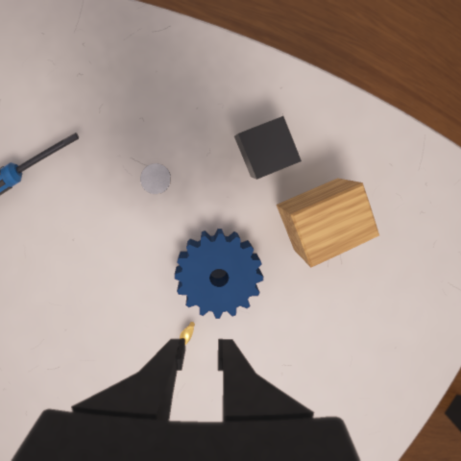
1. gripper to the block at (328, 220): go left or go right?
Confirmed: right.
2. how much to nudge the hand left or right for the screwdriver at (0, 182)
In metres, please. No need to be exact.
That's 0.14 metres left.
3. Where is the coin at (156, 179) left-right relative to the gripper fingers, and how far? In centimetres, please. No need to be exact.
Approximately 3 centimetres left.
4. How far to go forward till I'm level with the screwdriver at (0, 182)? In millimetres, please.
The screwdriver at (0, 182) is 68 millimetres ahead.
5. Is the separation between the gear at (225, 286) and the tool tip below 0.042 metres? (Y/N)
N
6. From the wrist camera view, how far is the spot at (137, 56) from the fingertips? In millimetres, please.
That's about 179 millimetres.
